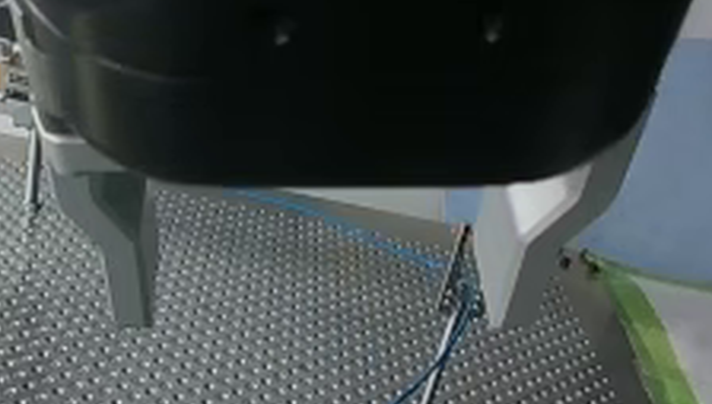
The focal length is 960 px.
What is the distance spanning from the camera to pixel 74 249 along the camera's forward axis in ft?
2.638

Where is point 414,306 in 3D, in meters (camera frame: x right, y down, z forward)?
(0.052, 0.093, 0.858)

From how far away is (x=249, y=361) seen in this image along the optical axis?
2.343ft

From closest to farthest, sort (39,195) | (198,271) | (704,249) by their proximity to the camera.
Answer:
1. (198,271)
2. (39,195)
3. (704,249)

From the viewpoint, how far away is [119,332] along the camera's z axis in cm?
70.6

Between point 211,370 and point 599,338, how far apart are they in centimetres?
37.6

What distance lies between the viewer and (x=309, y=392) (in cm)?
69.6

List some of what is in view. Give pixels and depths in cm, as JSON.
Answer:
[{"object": "slim post", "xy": [440, 364], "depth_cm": 65.3}]

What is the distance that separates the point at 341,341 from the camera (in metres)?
0.774

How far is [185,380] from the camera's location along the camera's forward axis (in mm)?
671

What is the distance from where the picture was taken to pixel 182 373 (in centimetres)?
67.7

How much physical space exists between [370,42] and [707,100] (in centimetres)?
137.8

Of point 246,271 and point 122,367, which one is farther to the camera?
point 246,271

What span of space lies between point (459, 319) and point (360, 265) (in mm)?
277

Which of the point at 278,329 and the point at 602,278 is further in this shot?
the point at 602,278

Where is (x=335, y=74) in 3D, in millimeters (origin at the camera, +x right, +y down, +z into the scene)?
(-2, -11, 88)

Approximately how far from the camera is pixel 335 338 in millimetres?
774

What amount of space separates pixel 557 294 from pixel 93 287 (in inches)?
17.64
